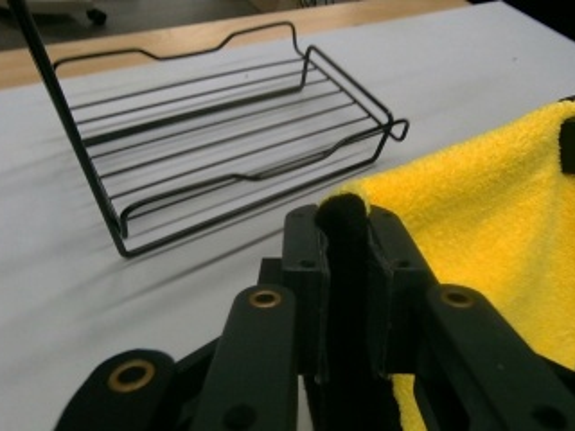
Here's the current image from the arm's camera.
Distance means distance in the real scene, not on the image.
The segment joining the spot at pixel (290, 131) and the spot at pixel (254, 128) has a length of 3 cm.
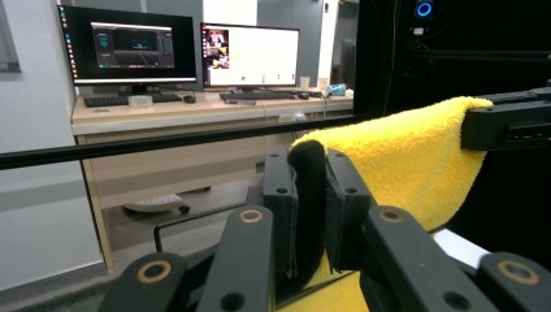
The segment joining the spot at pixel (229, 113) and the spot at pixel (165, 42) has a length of 56 cm.
